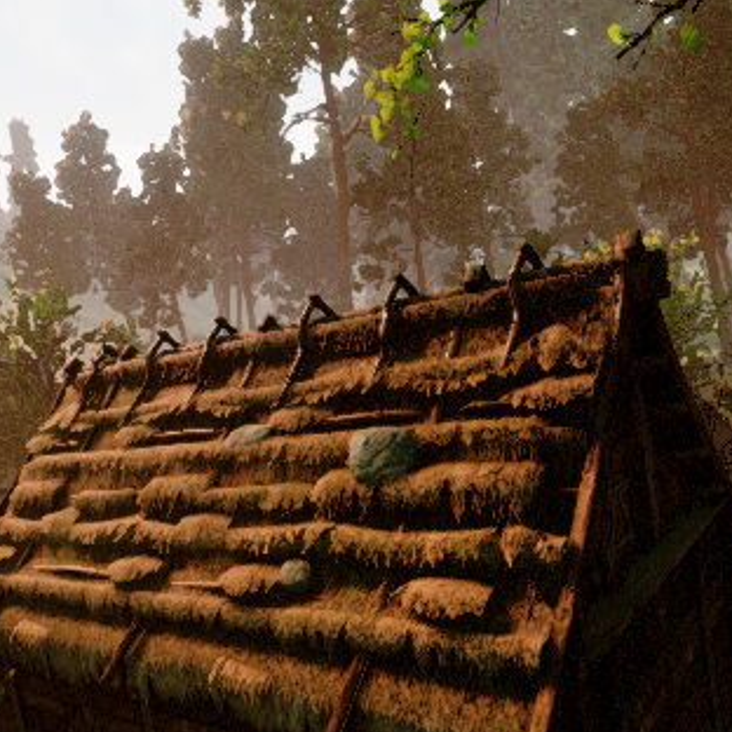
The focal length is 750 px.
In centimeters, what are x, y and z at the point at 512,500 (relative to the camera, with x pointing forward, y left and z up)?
(839, -157, -152)

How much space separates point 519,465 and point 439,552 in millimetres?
1342

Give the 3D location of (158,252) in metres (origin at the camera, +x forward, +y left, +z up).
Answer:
(64.52, 18.25, 9.63)

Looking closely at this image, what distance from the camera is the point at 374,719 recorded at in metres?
7.60

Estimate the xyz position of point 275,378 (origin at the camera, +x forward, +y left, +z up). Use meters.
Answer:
(12.47, 1.56, -0.26)

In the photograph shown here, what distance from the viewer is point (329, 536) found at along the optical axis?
9454mm

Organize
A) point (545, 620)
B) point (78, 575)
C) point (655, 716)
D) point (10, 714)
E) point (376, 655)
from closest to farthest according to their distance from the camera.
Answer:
point (545, 620)
point (376, 655)
point (655, 716)
point (78, 575)
point (10, 714)

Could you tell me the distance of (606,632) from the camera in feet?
27.5

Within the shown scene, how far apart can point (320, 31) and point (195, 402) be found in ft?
175

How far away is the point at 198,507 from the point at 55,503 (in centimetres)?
428

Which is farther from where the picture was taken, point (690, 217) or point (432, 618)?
point (690, 217)

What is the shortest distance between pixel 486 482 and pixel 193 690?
4.70 meters

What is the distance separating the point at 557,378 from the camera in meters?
9.24

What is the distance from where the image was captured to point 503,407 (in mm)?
9478

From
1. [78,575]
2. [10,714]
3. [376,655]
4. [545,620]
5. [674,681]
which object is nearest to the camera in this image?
[545,620]

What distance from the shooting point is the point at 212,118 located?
73.8 m

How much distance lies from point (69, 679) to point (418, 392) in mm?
7026

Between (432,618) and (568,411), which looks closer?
(432,618)

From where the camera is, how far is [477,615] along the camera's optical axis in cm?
774

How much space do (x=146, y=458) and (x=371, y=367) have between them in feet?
14.9

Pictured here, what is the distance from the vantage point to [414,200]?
214ft

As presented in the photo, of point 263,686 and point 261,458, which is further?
point 261,458

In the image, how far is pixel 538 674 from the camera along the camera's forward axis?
7.16 meters
